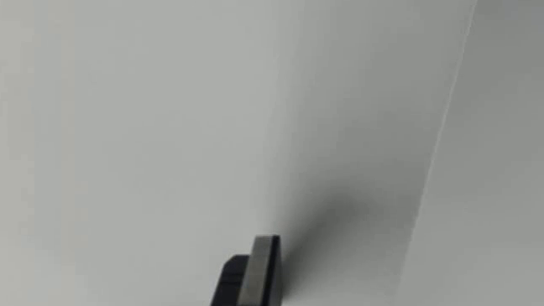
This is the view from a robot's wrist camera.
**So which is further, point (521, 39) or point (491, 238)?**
point (521, 39)

